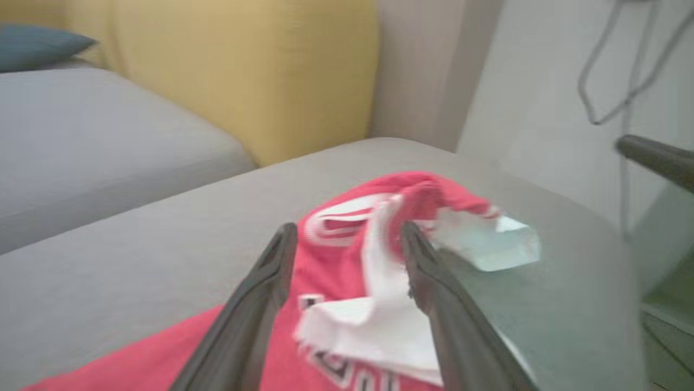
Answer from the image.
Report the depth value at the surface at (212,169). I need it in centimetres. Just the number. 51.8
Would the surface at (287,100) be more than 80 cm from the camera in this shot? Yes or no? no
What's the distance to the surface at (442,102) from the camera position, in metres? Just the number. 0.641
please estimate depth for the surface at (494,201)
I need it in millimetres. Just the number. 409
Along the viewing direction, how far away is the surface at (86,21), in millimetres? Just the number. 1241
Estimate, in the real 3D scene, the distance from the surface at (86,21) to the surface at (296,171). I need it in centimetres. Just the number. 173.4
